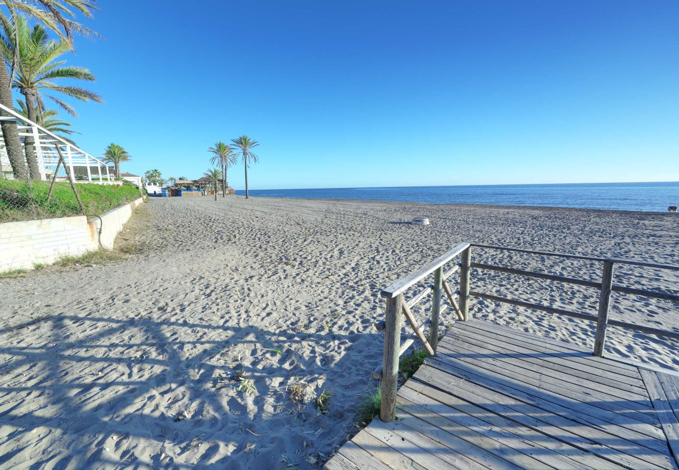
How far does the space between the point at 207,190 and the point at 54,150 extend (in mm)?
35231

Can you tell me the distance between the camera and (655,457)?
77.6 inches

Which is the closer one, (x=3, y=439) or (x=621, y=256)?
(x=3, y=439)

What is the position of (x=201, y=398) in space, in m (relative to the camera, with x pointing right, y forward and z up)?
(-1.46, 2.97, -1.73)

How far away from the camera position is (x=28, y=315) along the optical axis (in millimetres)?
4562

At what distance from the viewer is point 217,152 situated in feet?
145

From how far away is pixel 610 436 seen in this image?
7.06ft

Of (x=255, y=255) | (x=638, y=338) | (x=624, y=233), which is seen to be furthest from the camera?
(x=624, y=233)

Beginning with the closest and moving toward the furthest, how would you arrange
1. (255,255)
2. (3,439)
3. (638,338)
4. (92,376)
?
(3,439) → (92,376) → (638,338) → (255,255)

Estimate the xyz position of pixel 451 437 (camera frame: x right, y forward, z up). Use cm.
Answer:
(87, 218, -158)

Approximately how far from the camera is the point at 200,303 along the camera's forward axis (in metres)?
5.25

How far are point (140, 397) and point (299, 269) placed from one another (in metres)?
4.61

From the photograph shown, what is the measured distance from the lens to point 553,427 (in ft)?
7.38

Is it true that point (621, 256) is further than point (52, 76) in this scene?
No

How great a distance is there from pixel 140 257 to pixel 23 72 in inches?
461

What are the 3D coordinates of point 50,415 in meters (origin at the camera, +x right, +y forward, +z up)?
(-2.76, 2.68, -1.73)

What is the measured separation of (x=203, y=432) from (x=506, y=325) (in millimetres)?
4383

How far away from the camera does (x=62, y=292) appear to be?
5.49m

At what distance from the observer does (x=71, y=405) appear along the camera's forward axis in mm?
2803

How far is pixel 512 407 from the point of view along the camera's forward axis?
247 centimetres

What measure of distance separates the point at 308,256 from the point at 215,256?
2.80 m

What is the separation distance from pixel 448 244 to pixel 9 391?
35.0 feet

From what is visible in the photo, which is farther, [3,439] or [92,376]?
[92,376]
